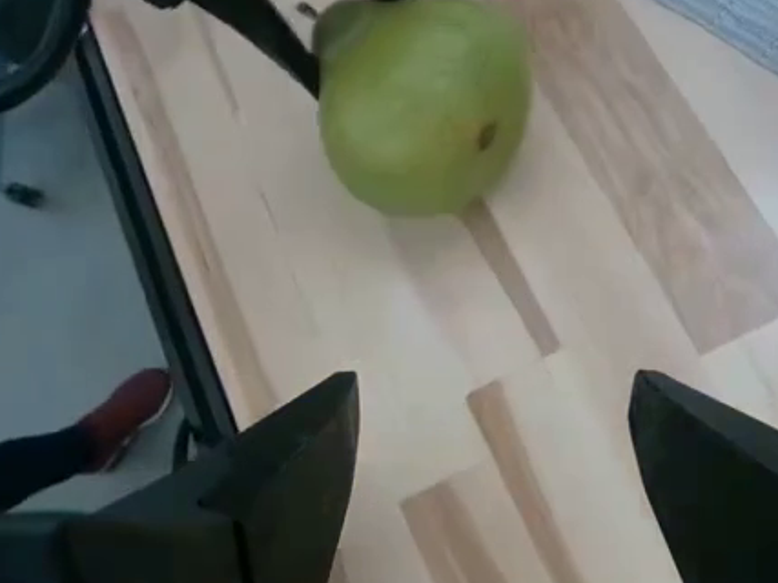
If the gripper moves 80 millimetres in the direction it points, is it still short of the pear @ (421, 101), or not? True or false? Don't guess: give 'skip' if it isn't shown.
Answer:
true
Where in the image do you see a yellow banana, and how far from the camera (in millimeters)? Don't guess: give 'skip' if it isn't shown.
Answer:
skip
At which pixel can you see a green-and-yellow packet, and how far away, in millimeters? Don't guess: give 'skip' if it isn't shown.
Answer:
skip
